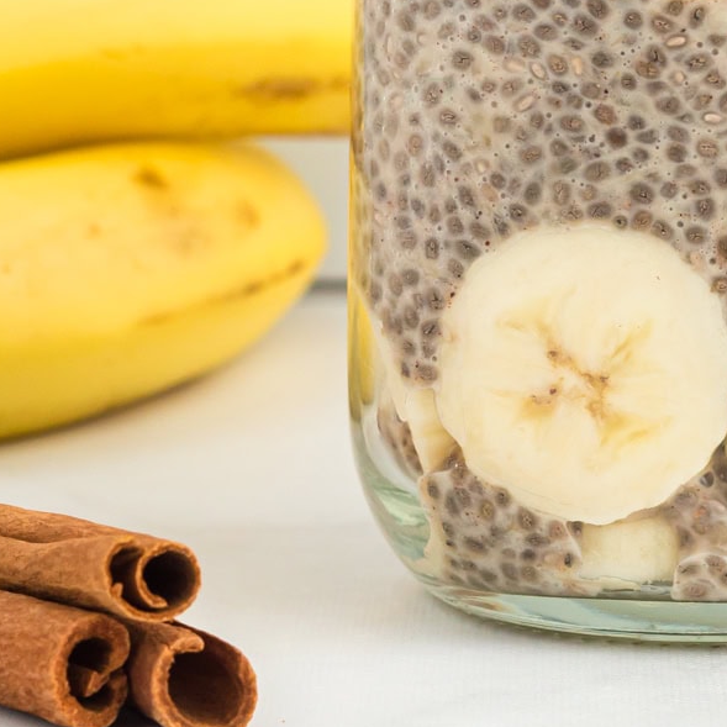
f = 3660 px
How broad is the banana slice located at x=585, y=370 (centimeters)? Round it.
3 centimeters
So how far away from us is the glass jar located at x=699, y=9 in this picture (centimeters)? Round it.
40 centimeters
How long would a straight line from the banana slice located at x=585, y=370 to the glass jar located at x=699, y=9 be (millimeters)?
42 millimeters
